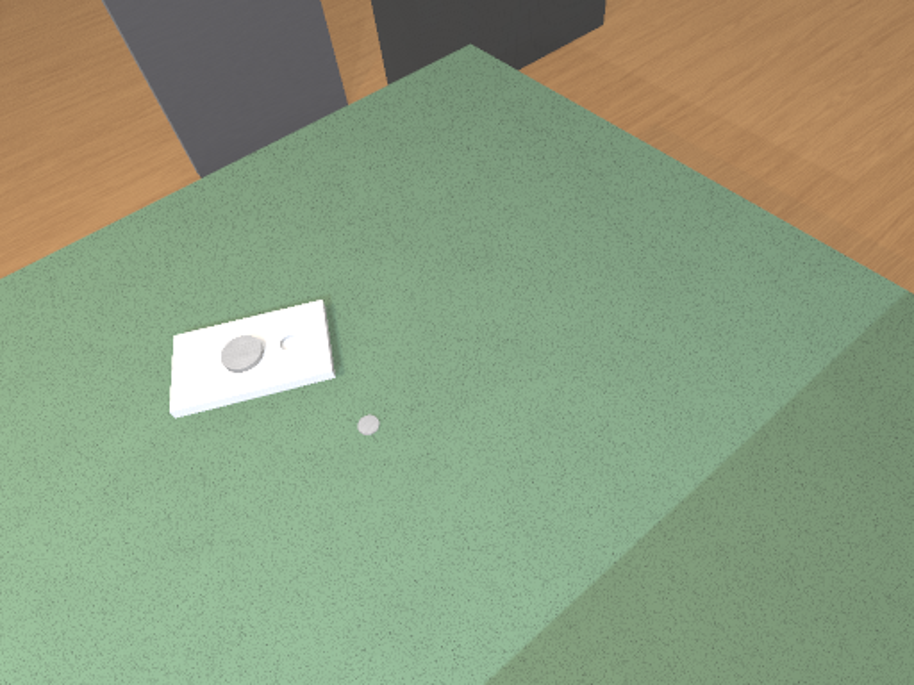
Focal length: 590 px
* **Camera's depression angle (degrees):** 54°
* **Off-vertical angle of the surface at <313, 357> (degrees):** 90°
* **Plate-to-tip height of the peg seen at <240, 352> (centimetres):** 0.7 cm
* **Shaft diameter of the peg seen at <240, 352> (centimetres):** 4.8 cm
